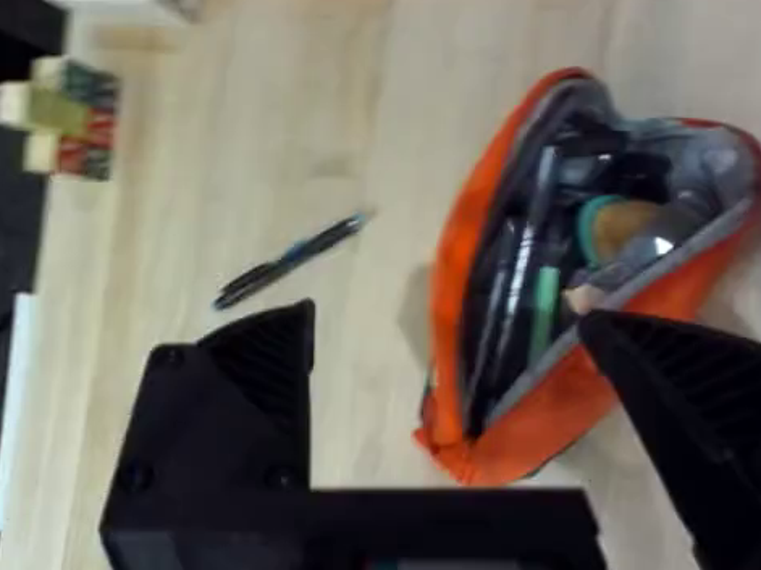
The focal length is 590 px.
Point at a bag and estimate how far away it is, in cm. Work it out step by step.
Pixel: (563, 280)
Edge pixels: (437, 461), (666, 119)
Span in the image = √((666 − 437)² + (461 − 119)²) = 412 px
Actual span ≈ 20.5 cm
Distance = focal length × actual span ÷ span in the image = 590 × 20.5 ÷ 412 = 29.4 cm
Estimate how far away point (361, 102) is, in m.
0.409
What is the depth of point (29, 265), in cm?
184.6
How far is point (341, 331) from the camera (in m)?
0.410
